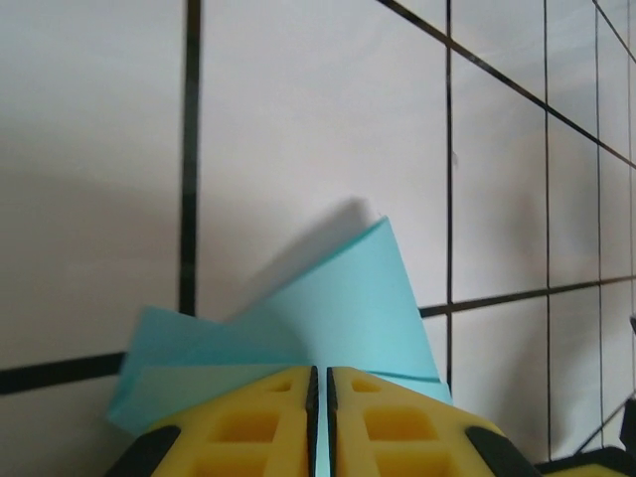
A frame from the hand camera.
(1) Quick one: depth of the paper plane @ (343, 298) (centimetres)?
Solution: Close to 10.8 cm.
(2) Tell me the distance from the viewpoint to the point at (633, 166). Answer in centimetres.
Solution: 35.3 cm.
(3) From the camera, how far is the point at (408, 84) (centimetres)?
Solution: Estimated at 13.0 cm.
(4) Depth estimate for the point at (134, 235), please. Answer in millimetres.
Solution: It's 73 mm away.
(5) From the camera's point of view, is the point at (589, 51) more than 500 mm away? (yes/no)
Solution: no
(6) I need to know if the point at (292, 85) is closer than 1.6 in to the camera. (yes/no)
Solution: no
